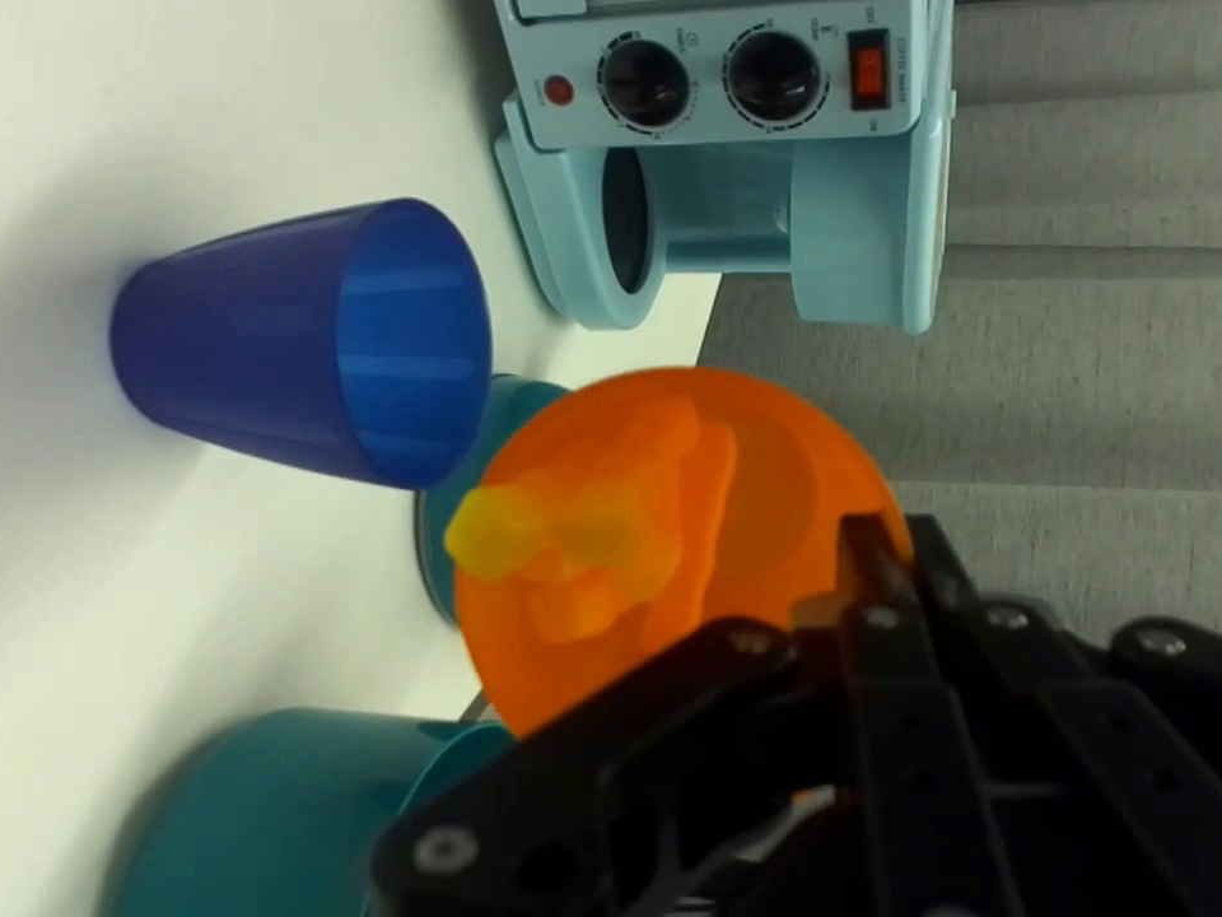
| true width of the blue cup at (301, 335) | 66 mm. |
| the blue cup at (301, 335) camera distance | 225 mm. |
